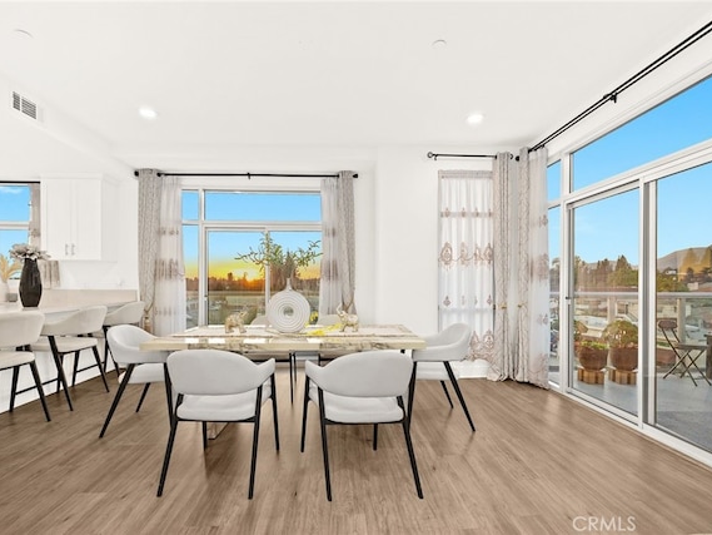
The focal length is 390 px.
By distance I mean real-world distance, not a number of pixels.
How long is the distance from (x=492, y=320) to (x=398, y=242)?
145cm

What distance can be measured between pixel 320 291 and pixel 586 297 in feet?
10.2

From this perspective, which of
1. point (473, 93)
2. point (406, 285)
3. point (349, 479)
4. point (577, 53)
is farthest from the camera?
point (406, 285)

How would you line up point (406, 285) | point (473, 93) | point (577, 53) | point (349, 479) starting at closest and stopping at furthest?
point (349, 479) → point (577, 53) → point (473, 93) → point (406, 285)

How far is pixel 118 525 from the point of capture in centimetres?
188

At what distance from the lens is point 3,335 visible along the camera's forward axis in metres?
2.82

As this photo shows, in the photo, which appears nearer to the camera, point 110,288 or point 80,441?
point 80,441

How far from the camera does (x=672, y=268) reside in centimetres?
279

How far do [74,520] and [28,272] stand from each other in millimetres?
3038

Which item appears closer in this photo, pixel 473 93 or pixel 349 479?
pixel 349 479

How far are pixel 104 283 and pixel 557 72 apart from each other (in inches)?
227

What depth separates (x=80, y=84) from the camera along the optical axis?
3283mm

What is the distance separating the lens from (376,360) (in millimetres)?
2039

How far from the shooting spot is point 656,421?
2.95m

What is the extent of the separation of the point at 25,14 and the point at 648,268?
456 centimetres

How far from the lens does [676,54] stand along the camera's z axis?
2.60m

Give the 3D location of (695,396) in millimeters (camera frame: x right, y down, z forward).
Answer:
(2339, 889, 2700)

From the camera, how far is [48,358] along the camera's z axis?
4019 mm

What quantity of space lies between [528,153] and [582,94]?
98 centimetres

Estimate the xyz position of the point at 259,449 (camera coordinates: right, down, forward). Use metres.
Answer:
(-0.66, 1.25, 2.71)

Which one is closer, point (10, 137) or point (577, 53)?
point (577, 53)

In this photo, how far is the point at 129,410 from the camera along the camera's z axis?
3498mm

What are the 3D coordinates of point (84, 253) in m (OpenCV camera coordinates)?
(-3.44, -0.17, 5.00)
